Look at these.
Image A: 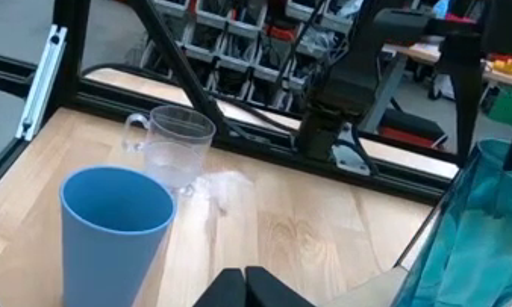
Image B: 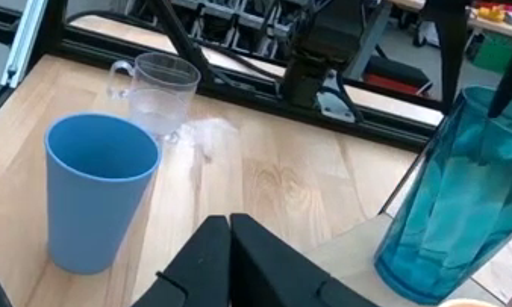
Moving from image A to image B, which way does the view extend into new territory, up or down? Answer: Down
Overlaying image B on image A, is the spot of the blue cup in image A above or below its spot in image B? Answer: Below
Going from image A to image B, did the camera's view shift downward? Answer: Yes
